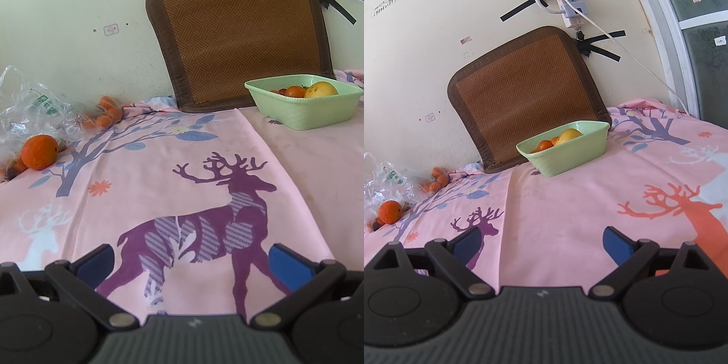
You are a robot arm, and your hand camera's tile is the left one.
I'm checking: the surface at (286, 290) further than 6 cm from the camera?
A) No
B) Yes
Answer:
B)
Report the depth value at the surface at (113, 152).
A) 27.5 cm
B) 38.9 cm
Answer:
B)
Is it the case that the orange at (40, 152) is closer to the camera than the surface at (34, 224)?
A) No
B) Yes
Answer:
A)
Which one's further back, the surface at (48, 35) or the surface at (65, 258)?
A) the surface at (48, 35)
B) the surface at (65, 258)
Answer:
A)
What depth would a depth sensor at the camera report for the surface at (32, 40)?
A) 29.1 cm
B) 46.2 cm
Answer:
B)
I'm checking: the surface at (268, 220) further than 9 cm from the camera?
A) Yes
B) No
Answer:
A)
